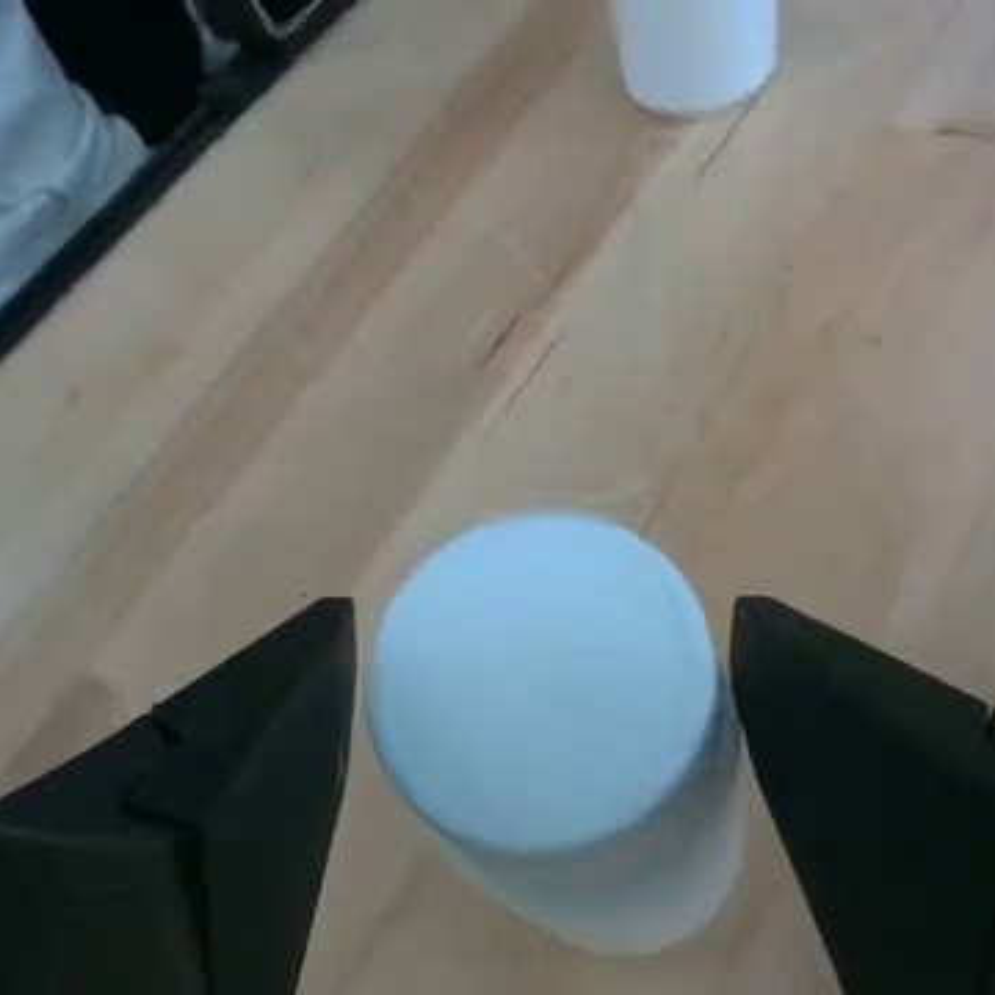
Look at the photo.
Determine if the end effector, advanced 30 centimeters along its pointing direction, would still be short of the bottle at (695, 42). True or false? false
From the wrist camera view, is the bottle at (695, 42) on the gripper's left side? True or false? false
